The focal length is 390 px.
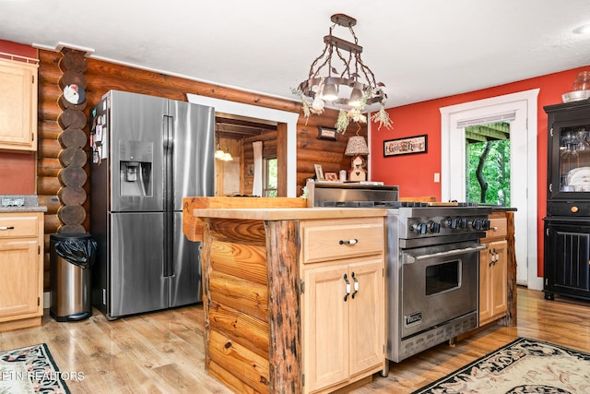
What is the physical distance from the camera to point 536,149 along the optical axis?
4.55m

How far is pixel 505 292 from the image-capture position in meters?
3.06

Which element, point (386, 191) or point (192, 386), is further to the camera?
point (386, 191)

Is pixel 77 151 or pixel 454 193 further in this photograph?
pixel 454 193

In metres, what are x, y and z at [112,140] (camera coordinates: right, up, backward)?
(-1.54, 0.47, -3.31)

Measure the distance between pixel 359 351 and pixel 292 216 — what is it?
2.74 feet

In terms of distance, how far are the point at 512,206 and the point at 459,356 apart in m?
2.85

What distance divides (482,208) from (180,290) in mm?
2653

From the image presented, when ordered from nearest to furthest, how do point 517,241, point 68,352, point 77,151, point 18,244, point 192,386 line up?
point 192,386 → point 68,352 → point 18,244 → point 77,151 → point 517,241

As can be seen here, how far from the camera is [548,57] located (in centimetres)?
396

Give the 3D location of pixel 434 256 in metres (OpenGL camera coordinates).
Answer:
(0.81, -0.34, -2.29)

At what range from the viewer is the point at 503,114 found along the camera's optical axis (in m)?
4.87

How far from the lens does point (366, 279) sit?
2041 millimetres

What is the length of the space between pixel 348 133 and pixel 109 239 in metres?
4.16

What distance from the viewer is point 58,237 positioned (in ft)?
10.8

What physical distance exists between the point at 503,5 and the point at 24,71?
389 centimetres

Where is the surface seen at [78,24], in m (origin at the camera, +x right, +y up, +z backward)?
(-1.77, 1.41, -3.23)

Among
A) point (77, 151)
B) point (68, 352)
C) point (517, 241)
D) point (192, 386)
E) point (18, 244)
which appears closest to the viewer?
point (192, 386)

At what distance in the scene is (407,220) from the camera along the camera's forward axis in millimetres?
2109

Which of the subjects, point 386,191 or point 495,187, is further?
point 495,187

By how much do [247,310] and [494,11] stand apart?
2.85m

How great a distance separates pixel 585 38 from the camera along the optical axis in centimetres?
347

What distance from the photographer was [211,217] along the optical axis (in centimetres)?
208
